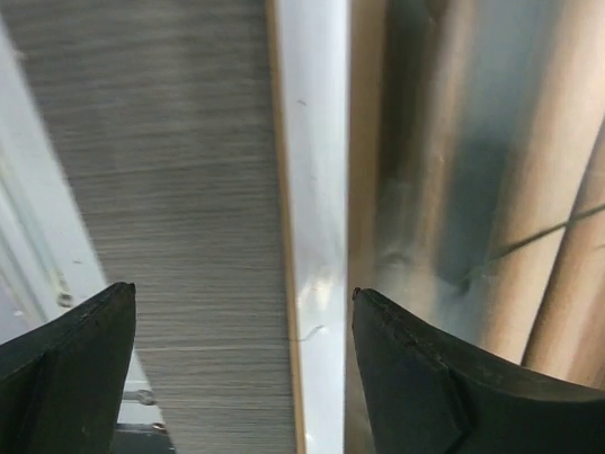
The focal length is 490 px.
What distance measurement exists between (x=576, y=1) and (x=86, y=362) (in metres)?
0.136

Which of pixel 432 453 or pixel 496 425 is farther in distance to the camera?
pixel 432 453

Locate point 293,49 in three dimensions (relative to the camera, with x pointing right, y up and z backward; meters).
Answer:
(-0.003, 0.046, -0.126)

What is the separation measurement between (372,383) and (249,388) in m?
0.097

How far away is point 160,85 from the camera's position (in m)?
0.133

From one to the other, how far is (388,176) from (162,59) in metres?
0.071

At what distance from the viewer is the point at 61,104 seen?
0.137 meters

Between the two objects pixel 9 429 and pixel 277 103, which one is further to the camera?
pixel 277 103

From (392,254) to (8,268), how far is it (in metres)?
0.194

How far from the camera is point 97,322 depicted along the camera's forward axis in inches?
4.20

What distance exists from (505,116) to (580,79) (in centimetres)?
1.8

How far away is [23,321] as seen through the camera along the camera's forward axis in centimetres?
26.1

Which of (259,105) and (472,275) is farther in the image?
(472,275)

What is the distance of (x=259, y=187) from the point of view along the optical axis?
0.495ft

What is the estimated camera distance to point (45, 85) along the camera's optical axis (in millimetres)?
134

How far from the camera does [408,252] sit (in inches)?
6.34

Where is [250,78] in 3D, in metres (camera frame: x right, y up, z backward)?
(-0.014, 0.040, -0.131)

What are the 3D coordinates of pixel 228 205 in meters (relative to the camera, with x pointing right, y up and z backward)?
(-0.024, 0.007, -0.155)

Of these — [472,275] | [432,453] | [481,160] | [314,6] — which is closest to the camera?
[432,453]

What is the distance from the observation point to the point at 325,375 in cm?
19.7

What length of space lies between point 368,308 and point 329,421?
10.8cm

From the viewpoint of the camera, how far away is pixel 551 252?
0.518ft

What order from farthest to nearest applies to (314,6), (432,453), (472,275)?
(472,275) → (314,6) → (432,453)
